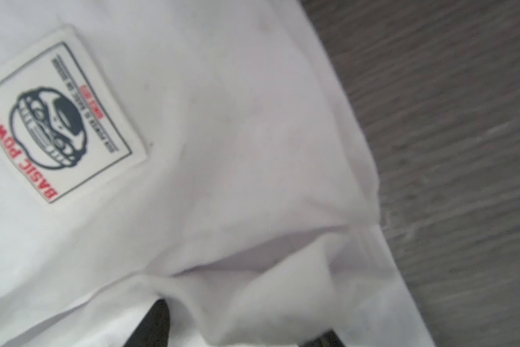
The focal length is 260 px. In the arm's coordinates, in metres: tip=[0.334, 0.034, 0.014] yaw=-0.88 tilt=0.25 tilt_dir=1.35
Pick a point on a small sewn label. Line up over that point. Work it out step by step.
Small sewn label: at (58, 115)
Where the gripper would land: (243, 310)
Gap right in the image ≈ -0.055 m
Gap up in the image ≈ 0.065 m
Image right, in the arm's axes = (cos(yaw), sin(yaw)) = (cos(-0.88), sin(-0.88)) = (0.637, -0.771)
Image up, in the arm's axes = (-sin(yaw), cos(yaw)) = (0.771, 0.637)
Move = gap right * image right + gap up * image up = -0.055 * (0.637, -0.771) + 0.065 * (0.771, 0.637) = (0.015, 0.084) m
Target = tip + move = (0.334, 0.034) + (0.015, 0.084) = (0.349, 0.118) m
Length of the move = sqrt(0.015^2 + 0.084^2) = 0.085 m
Lined up before the move (within 0.02 m)? 0.085 >= 0.02, so no
